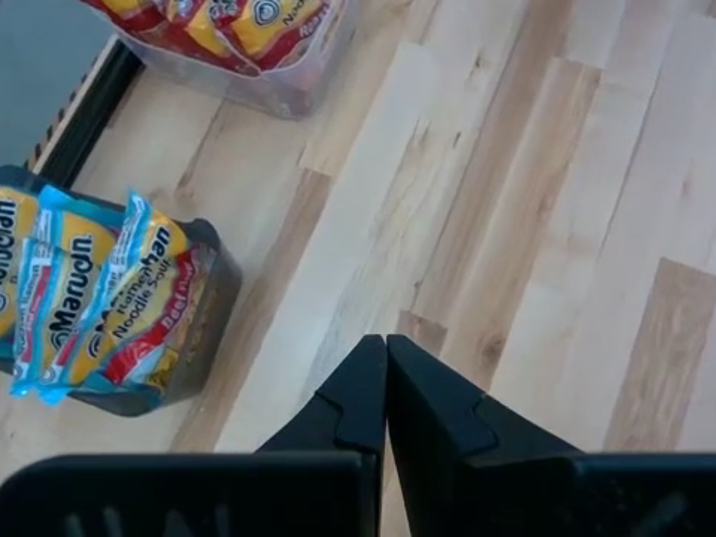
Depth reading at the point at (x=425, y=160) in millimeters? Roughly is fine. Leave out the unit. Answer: 418
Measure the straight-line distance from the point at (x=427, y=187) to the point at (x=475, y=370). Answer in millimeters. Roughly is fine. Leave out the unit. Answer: 155
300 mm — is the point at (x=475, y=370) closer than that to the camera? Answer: No
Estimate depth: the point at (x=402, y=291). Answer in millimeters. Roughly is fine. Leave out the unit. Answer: 391
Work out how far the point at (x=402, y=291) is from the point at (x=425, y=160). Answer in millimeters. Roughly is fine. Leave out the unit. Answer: 117
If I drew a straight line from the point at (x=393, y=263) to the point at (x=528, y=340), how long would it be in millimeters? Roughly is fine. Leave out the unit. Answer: 121
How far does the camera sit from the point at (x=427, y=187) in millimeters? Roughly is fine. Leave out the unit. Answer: 412
